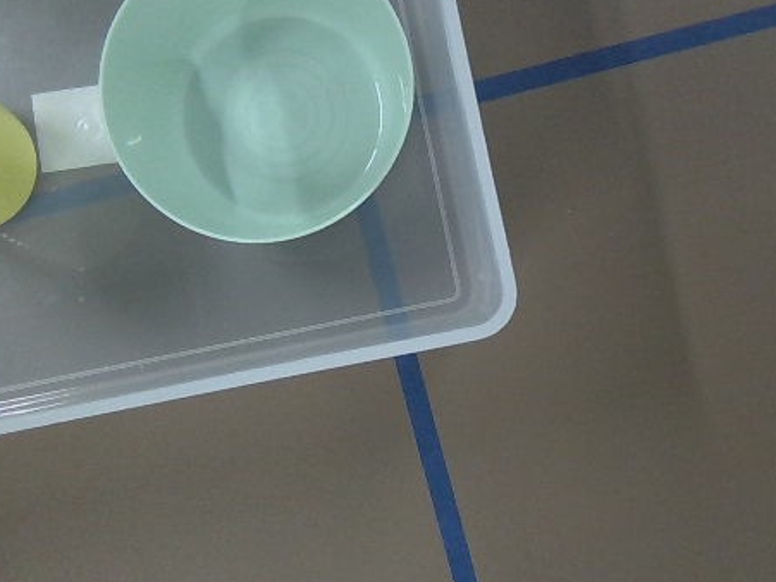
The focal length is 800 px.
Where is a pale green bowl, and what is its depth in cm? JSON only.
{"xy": [258, 73], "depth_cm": 35.0}
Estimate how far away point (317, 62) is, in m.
0.35
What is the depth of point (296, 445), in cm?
34.8
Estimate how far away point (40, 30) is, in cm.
35.0
